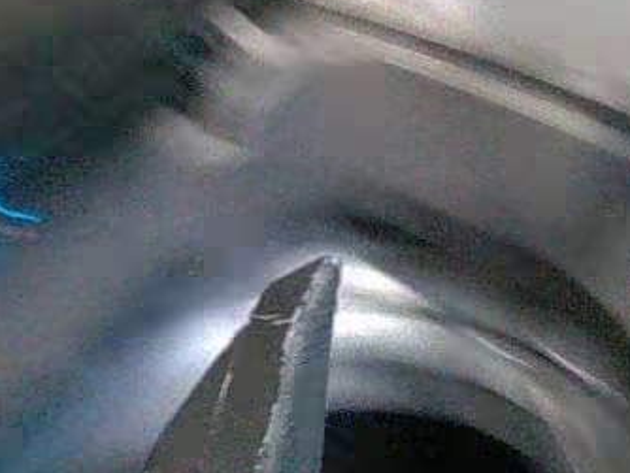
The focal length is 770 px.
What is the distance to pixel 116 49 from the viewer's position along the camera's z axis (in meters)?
0.32

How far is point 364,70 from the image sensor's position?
1.097ft

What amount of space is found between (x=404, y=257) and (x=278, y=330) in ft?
1.03

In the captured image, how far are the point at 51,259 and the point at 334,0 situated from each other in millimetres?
170

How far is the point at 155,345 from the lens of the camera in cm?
36.0

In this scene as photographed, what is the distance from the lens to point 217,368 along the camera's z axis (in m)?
0.09

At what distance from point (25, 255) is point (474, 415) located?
0.832 ft

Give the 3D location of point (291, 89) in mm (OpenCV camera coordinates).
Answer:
(-10, -66, 340)

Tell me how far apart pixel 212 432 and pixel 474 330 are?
0.34 metres

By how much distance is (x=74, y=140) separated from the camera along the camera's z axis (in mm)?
317

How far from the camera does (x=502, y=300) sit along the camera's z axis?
0.37 meters

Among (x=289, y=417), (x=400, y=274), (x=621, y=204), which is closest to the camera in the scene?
(x=289, y=417)

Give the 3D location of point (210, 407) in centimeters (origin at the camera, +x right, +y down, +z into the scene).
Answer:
(-1.0, 1.7, 8.0)

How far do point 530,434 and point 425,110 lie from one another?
19.0 centimetres

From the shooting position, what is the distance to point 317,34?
1.135 ft

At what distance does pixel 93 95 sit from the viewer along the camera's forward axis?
318 mm

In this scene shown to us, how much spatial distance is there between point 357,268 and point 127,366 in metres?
0.13

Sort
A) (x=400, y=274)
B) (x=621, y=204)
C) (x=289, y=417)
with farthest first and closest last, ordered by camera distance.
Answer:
(x=400, y=274) → (x=621, y=204) → (x=289, y=417)

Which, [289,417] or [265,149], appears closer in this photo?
[289,417]

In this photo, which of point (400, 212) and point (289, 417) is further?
point (400, 212)

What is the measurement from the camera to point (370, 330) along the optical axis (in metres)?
0.42

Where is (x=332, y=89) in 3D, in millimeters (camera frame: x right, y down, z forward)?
(8, -66, 341)
